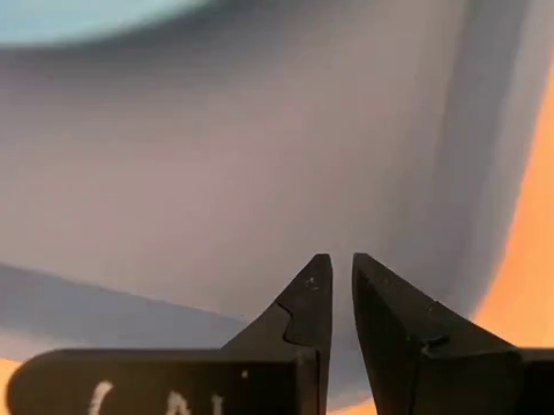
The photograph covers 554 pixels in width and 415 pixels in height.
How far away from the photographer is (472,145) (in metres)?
0.12

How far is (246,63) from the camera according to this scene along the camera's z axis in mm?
124

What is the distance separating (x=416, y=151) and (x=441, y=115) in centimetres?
1.5

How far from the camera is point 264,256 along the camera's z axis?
126 mm

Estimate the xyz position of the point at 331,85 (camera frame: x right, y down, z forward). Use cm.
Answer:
(1.8, -4.0, 12.3)

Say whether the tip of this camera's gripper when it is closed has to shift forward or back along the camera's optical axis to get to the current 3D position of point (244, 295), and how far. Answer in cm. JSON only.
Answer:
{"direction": "forward", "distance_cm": 1.9}

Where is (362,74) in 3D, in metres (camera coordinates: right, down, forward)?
(0.029, -0.044, 0.122)

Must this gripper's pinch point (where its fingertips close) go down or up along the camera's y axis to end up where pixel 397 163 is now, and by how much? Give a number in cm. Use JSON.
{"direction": "up", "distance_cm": 3.5}

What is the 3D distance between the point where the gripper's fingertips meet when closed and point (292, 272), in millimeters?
22

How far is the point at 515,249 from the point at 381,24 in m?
0.09

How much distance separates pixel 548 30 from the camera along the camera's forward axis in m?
0.12

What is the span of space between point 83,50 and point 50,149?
35 millimetres

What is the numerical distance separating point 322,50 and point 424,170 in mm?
52

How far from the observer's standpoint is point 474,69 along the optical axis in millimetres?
120

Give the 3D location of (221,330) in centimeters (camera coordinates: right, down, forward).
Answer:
(-1.9, 4.2, 12.9)

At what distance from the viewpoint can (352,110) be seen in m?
0.12

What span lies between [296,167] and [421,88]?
0.163 ft

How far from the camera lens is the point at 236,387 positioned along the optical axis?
36mm

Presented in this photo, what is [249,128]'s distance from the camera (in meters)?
0.12

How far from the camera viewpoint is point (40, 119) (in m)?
0.13

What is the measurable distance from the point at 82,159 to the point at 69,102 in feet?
0.06

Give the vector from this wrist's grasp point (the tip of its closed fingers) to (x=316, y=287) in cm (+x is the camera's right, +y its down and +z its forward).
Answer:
(-1.0, -0.3, -2.7)
